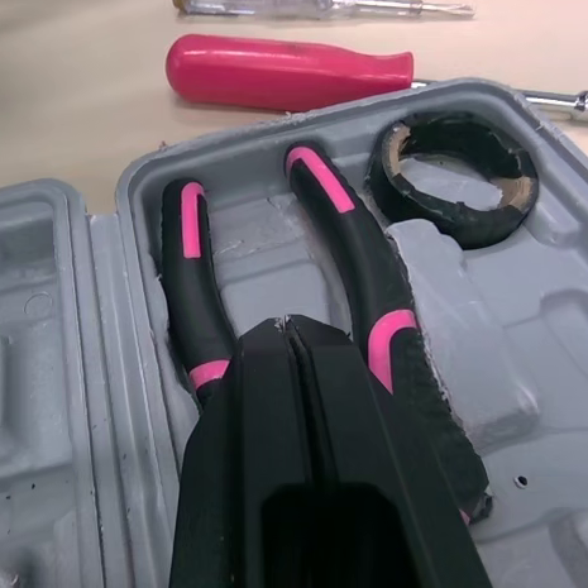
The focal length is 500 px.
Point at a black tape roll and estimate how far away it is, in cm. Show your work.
Pixel: (463, 135)
Edge pixels: (375, 146), (532, 205)
Size in pixels = √((532 − 375)² + (205 − 146)²) = 168 px
Real size ≈ 4.5 cm
Distance = focal length × real size ÷ size in pixels = 500 × 4.5 ÷ 168 = 13.4 cm
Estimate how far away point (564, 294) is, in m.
0.119
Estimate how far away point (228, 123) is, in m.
0.183
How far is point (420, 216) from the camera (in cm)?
13.0
